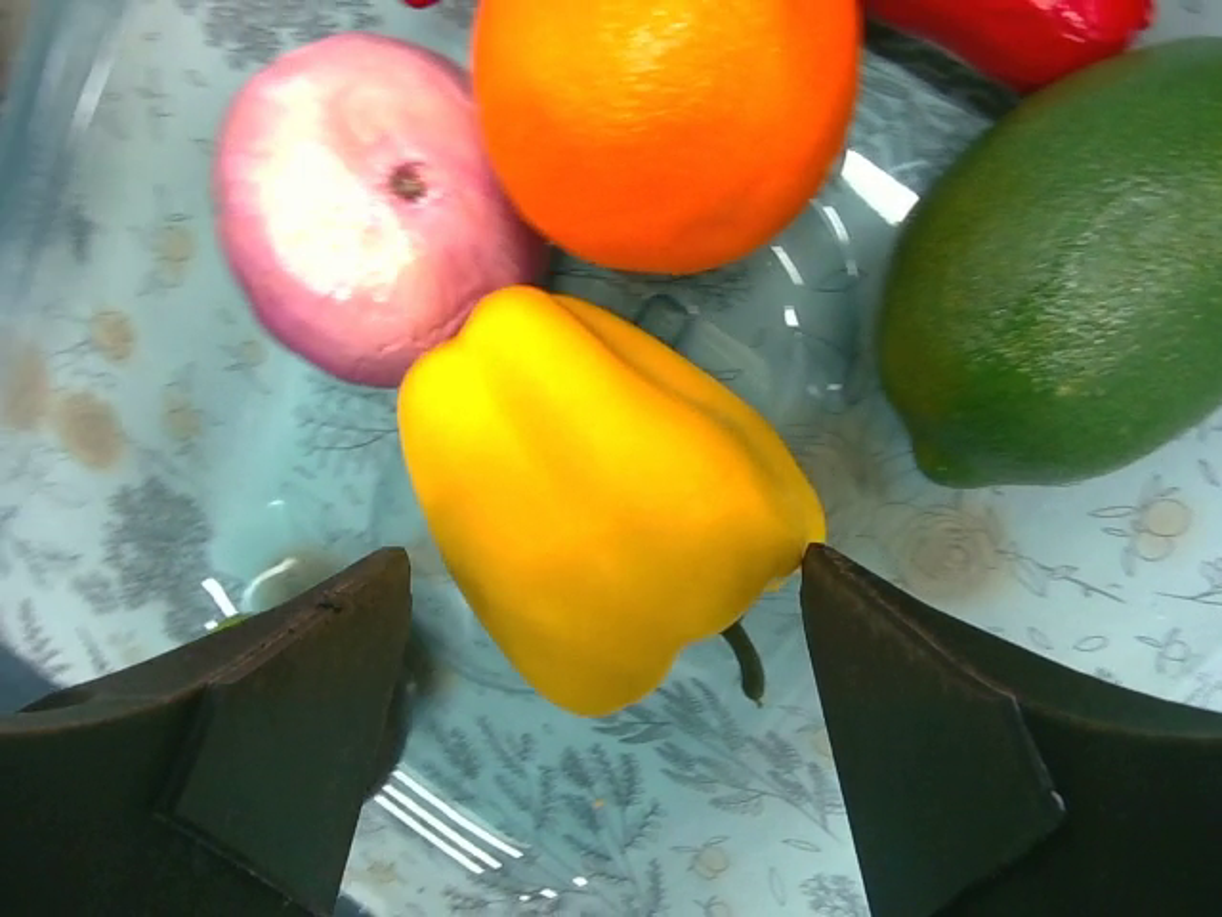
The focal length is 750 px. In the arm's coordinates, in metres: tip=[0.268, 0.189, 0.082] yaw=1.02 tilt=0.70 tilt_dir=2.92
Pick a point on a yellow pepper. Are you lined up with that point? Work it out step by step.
Yellow pepper: pixel (613, 505)
Spot straight below the gripper: (604, 563)
Offset right in the image ~ 0.005 m
Offset up in the image ~ 0.015 m
Image right, in the arm's axes = (cos(yaw), sin(yaw)) = (cos(1.02), sin(1.02)) = (0.523, 0.852)
Image up, in the arm's axes = (-sin(yaw), cos(yaw)) = (-0.852, 0.523)
Move = offset right * image right + offset up * image up = 0.005 * (0.523, 0.852) + 0.015 * (-0.852, 0.523) = (-0.010, 0.012) m
Target = tip + move = (0.268, 0.189) + (-0.010, 0.012) = (0.258, 0.201) m
Distance to move = sqrt((-0.010)**2 + 0.012**2) = 0.016 m
Lined up (within 0.02 m)? 0.016 < 0.02, so yes
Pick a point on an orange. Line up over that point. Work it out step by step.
Orange: pixel (659, 132)
Spot straight below the gripper: (604, 563)
Offset right in the image ~ 0.012 m
Offset up in the image ~ 0.079 m
Image right, in the arm's axes = (cos(yaw), sin(yaw)) = (cos(1.02), sin(1.02)) = (0.523, 0.852)
Image up, in the arm's axes = (-sin(yaw), cos(yaw)) = (-0.852, 0.523)
Move = offset right * image right + offset up * image up = 0.012 * (0.523, 0.852) + 0.079 * (-0.852, 0.523) = (-0.061, 0.052) m
Target = tip + move = (0.268, 0.189) + (-0.061, 0.052) = (0.207, 0.241) m
Distance to move = sqrt((-0.061)**2 + 0.052**2) = 0.080 m
Lined up already (within 0.02 m)? 0.080 >= 0.02, so no
